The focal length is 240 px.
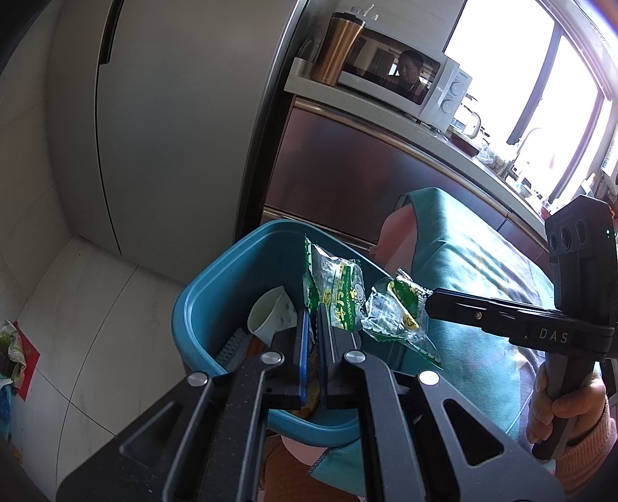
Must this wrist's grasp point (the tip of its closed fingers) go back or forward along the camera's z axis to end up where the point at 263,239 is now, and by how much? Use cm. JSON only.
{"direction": "forward", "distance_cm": 12.8}

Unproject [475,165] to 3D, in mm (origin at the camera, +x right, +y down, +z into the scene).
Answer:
(435, -225, 491)

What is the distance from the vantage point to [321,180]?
593 millimetres

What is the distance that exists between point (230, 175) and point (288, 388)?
0.525 meters

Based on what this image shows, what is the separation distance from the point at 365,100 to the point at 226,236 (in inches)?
19.69

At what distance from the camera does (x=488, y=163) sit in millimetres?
843

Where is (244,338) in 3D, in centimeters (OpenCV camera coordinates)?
(-9.2, 12.2, 30.3)

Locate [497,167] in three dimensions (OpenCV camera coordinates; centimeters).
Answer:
(93.7, -41.5, 86.7)

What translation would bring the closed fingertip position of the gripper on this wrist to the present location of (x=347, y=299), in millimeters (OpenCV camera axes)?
(22, -5, 10)

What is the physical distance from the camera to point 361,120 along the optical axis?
1.559 feet

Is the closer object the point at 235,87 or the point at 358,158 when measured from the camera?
the point at 235,87

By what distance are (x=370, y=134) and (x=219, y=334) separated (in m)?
0.501

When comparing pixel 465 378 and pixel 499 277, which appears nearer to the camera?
pixel 465 378

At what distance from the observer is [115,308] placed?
67.3 cm

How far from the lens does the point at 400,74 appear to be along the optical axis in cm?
51.5

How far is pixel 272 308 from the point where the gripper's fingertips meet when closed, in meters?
0.194

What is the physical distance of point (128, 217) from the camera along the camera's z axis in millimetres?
633

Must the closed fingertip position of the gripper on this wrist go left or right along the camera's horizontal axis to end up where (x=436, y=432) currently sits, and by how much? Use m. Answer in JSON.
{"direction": "right", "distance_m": 0.033}

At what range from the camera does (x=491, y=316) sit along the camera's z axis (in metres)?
0.109

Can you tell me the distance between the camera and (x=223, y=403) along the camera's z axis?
0.203ft

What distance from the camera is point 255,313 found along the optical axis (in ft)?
0.990

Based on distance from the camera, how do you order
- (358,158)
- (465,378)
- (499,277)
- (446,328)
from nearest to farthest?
1. (465,378)
2. (446,328)
3. (499,277)
4. (358,158)

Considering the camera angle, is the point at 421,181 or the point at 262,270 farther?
the point at 421,181

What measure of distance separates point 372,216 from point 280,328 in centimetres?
45.6

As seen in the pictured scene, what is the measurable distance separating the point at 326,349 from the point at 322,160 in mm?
537

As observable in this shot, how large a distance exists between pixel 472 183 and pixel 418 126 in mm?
216

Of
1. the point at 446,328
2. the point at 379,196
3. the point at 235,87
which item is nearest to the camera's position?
the point at 446,328
